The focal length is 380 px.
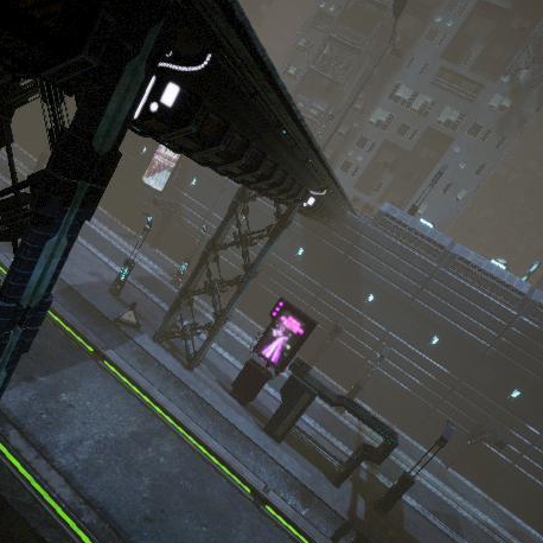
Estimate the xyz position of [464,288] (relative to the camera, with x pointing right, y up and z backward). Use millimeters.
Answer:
(13627, -1305, -28992)

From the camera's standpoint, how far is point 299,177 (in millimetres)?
14672

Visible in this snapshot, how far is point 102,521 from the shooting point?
10730 millimetres

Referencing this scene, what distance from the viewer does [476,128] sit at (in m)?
41.4

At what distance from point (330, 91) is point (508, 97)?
17069mm

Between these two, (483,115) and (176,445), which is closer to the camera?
(176,445)

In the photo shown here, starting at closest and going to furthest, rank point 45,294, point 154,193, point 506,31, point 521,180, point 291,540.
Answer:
point 45,294, point 291,540, point 154,193, point 506,31, point 521,180

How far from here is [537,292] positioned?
28.9 m

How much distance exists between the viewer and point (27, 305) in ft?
20.9

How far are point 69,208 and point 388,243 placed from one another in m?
27.1

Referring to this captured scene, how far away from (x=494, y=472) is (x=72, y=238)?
1328 inches

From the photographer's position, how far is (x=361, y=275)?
3078 centimetres

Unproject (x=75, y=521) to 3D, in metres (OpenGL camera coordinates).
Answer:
(-5.75, -7.31, -10.29)

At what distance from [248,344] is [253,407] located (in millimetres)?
7708

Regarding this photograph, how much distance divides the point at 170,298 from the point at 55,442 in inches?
591

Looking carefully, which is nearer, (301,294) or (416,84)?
(301,294)

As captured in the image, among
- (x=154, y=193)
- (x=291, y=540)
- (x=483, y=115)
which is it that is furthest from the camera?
(x=483, y=115)

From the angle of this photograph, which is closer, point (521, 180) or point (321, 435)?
point (321, 435)

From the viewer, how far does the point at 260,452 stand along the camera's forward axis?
706 inches

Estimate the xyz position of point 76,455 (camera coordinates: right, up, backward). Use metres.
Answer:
(-7.10, -6.71, -12.85)

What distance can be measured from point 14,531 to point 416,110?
46.6 m

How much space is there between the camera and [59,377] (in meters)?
15.6

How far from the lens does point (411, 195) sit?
47.3 m
